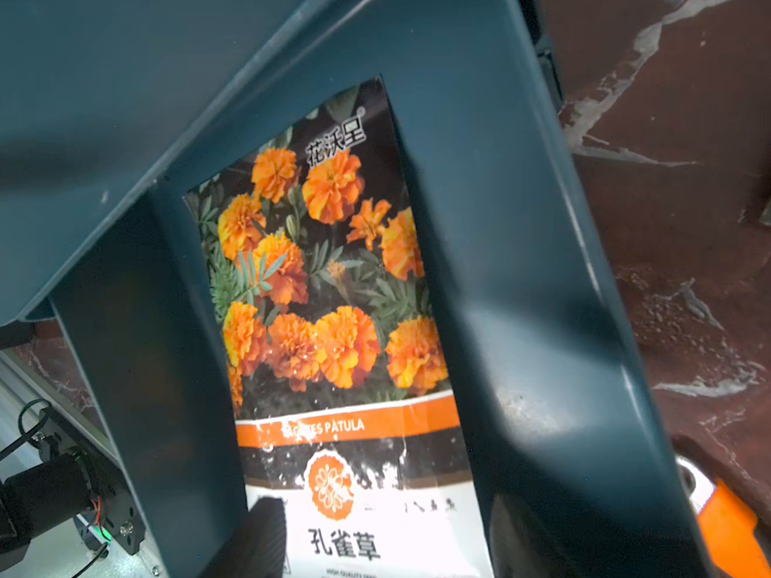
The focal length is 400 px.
Measured in the wrist cam image, the orange-handled wrench at (760, 574)'s vertical distance from the end effector's aim line is 83 mm down.
The side offset from the fingertips to the orange-handled wrench at (760, 574) works out to 153 mm right.
